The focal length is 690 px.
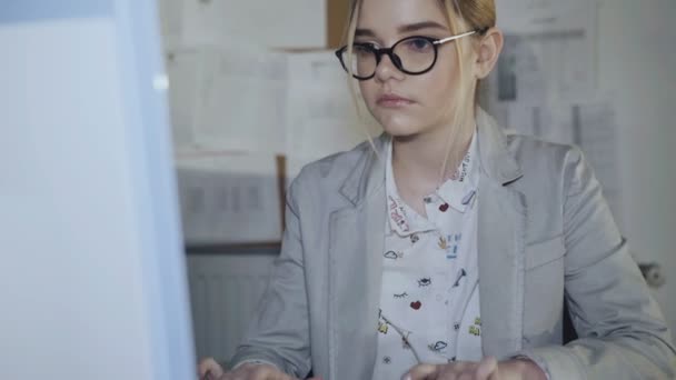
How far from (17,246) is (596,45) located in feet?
5.82

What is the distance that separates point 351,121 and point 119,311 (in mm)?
1671

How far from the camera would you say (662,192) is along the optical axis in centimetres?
185

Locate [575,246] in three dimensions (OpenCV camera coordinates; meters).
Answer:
(0.37, 0.09, 1.08)

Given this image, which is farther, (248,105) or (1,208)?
(248,105)

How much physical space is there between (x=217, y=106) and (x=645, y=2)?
1207 mm

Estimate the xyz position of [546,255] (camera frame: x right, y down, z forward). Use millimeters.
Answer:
(329, 103, 1088)

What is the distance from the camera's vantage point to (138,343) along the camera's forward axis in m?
0.33

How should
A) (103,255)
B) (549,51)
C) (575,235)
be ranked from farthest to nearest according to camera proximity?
(549,51), (575,235), (103,255)

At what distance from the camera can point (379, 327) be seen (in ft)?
3.79

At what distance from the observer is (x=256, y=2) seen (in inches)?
78.3

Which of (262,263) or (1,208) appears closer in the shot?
(1,208)

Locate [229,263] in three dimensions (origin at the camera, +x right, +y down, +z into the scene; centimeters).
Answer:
(-33, 22, 208)

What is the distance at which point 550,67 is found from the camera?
6.15 feet

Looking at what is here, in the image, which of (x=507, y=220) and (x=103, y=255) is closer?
(x=103, y=255)

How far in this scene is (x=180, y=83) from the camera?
203 centimetres

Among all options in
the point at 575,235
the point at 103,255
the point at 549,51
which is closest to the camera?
the point at 103,255

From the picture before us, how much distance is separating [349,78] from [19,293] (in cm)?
82

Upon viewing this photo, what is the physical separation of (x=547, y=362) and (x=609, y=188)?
45.4 inches

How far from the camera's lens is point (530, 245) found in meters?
1.10

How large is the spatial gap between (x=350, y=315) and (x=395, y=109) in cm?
35

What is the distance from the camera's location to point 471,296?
3.70 feet

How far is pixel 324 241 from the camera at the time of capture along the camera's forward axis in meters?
1.20
